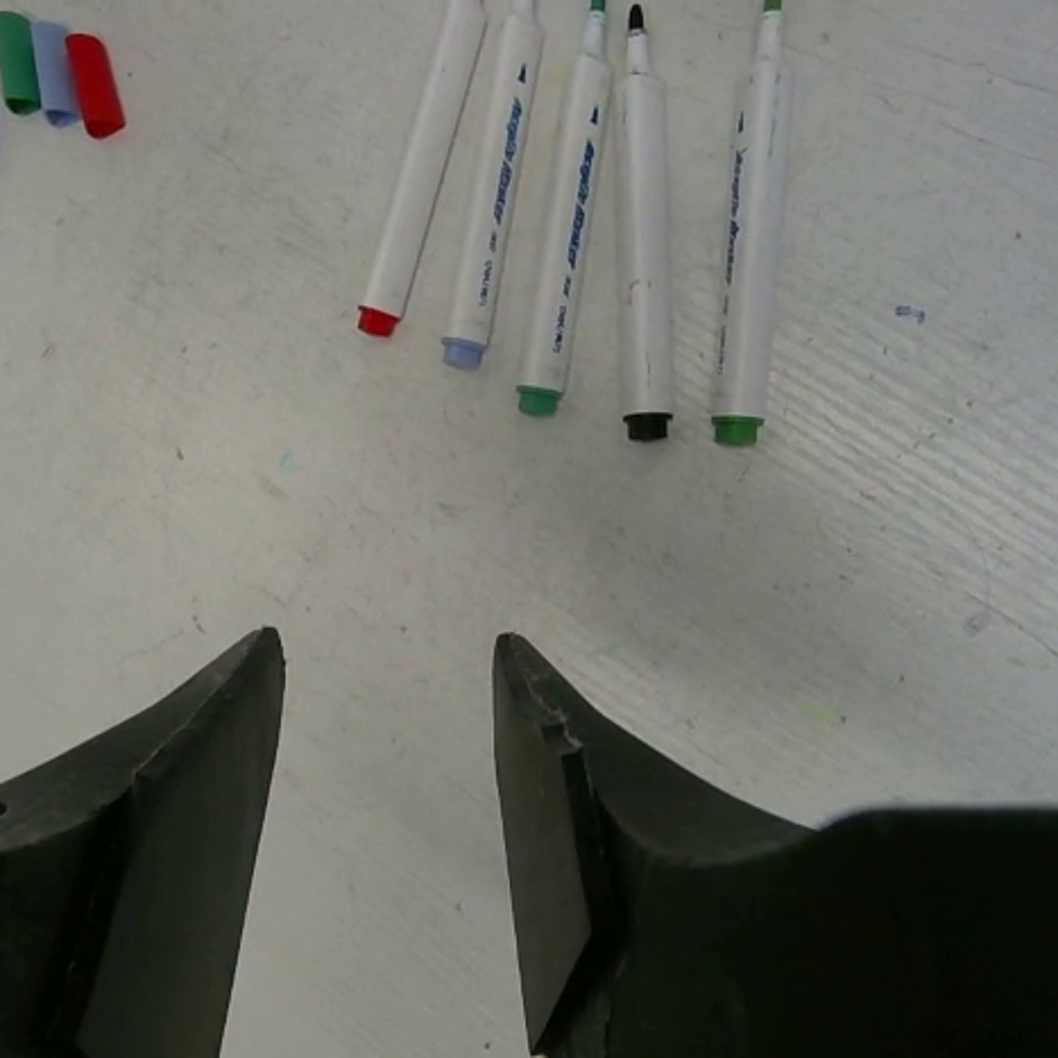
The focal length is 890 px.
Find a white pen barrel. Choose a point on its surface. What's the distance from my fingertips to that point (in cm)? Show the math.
Where the fingertips would meet: at (384, 656), depth ≈ 14.9 cm
White pen barrel: at (585, 112), depth ≈ 23.1 cm
Ahead = object depth − fingertip depth = 23.1 − 14.9 = 8.2 cm
Right of the fingertips ≈ 4.9 cm
Down from the fingertips ≈ -13.3 cm
Total distance = √(ahead² + right² + down²) = √(8.2² + 4.9² + (-13.3)²) = 16.4 cm
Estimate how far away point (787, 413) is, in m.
0.23
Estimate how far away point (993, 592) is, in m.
0.21
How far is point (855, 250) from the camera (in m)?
0.22
